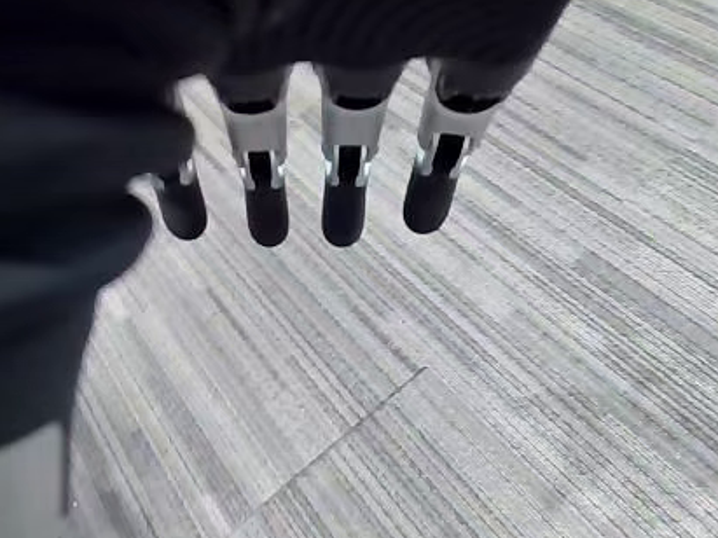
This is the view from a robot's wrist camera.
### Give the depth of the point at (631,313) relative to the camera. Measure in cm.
53.8

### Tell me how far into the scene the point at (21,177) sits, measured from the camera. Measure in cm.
5.5

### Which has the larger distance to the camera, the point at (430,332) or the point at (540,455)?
point at (430,332)

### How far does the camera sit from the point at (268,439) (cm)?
56.7

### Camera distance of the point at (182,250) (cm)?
74.1

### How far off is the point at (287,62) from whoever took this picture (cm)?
8.6

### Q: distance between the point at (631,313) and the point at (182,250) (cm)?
54.6

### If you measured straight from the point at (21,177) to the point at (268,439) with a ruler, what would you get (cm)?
55.1

